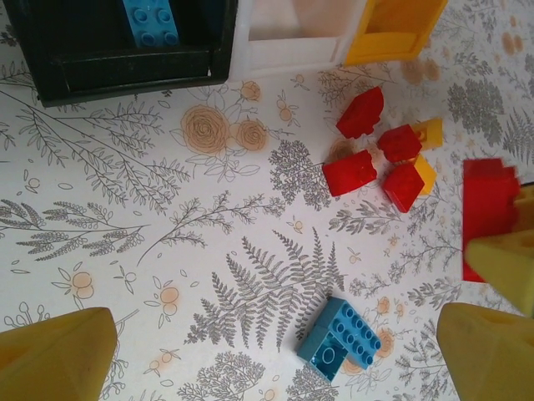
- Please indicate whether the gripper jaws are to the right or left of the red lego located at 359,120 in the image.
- left
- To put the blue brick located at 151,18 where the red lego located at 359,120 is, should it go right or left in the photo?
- right
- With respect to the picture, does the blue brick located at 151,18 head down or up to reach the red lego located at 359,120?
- down
